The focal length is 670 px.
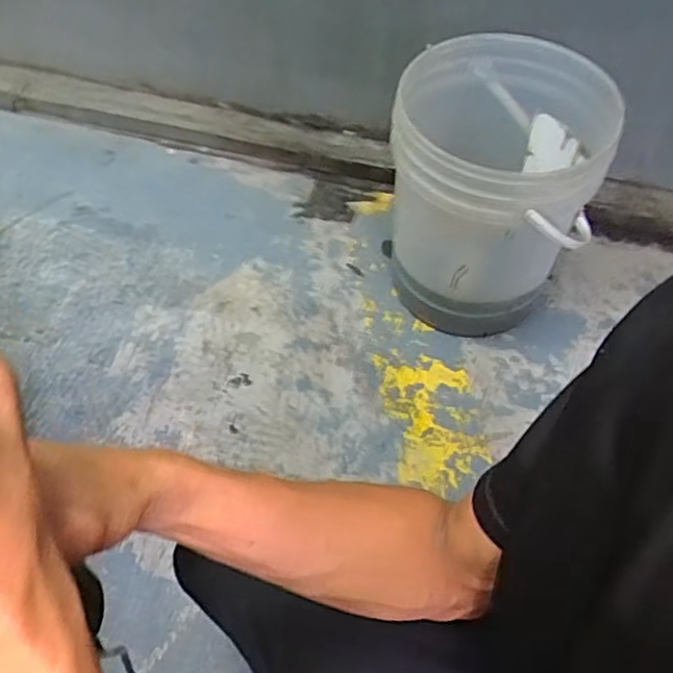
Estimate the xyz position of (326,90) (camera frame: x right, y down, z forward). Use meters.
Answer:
(-0.021, -0.516, 1.410)

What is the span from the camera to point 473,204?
88.0cm

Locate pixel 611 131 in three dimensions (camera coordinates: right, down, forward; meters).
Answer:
(0.435, -0.325, 1.067)

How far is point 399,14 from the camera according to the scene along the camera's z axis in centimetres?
117.2

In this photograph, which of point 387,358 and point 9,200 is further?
point 9,200

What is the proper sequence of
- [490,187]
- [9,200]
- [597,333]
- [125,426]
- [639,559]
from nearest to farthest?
[639,559] → [490,187] → [125,426] → [597,333] → [9,200]

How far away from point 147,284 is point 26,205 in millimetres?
329

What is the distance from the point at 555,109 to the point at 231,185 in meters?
0.64

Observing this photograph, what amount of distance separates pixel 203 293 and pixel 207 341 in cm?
9.8

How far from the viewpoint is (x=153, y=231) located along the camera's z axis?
1302 mm

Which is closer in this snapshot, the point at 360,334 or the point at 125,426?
the point at 125,426

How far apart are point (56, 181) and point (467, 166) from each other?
877 mm

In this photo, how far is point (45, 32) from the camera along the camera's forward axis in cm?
144.8

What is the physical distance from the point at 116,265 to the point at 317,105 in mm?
565

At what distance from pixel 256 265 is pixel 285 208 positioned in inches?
6.17

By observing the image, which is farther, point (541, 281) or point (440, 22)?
point (440, 22)

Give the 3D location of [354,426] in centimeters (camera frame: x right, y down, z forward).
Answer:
(2.9, 14.2, 106.4)

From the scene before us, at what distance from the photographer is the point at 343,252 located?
127.7 cm

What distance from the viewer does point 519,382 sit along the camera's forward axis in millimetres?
1110

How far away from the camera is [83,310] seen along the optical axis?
1179 mm

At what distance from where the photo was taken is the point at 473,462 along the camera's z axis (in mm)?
1025

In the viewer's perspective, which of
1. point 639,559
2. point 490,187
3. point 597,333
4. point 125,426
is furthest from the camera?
point 597,333

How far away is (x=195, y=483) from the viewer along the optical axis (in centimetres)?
37.4
